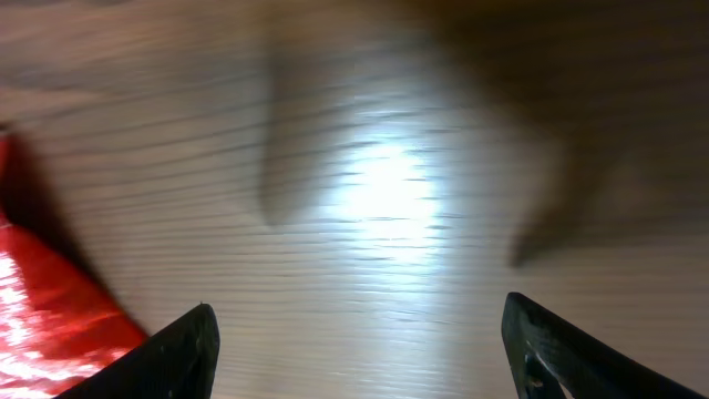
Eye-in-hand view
the red snack bag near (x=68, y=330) alignment move from the gripper axis (centimeters): left by 11, then down by 3
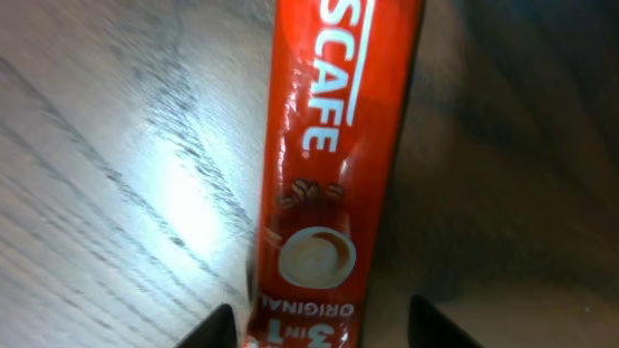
the packet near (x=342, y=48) alignment move from the gripper axis (centimeters): right by 1, then up by 7
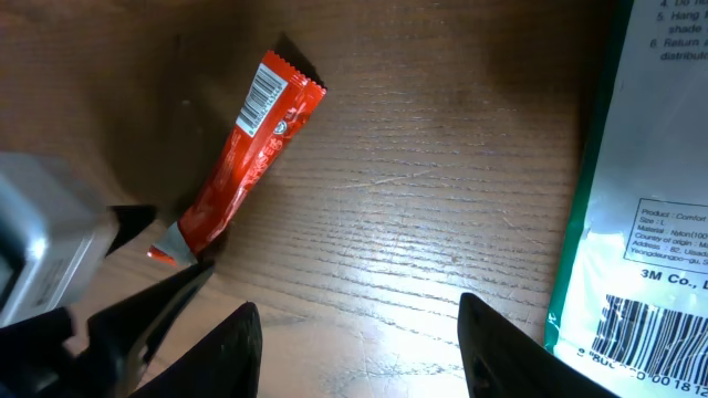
the red packet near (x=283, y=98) alignment move from the gripper axis (centimeters): left by 3, then up by 4
